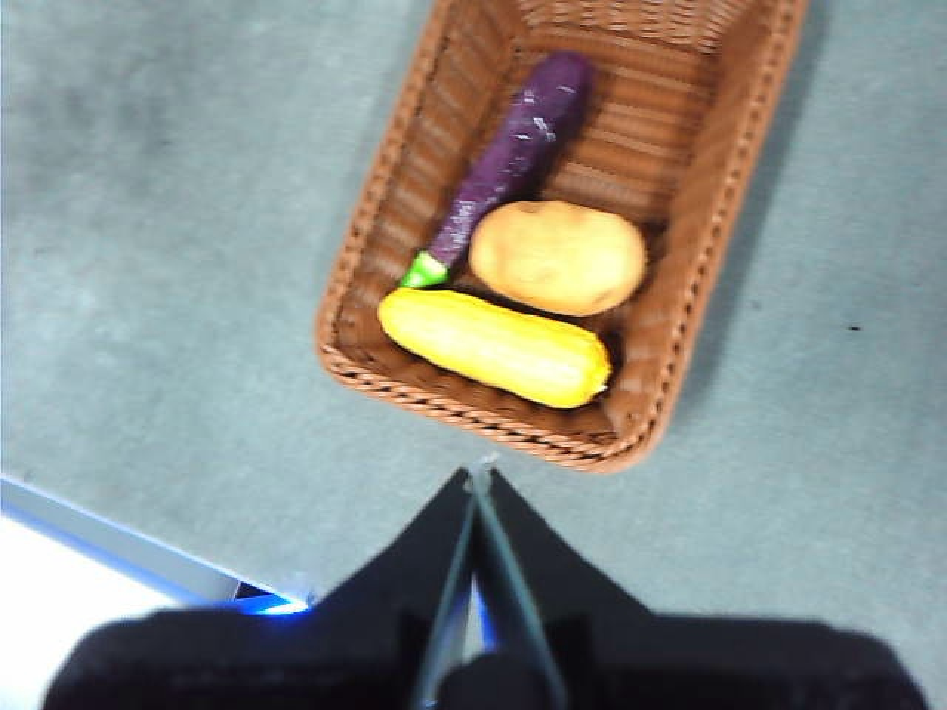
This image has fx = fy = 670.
<question>In a left-to-right scan of the image, is the basket located at column 629, row 145 met before or after the midpoint?</question>
<answer>after</answer>
<question>Someone sees this photo directly on a screen. Which half, right or left, should they look at to find the part of the basket located at column 629, row 145?</question>
<answer>right</answer>
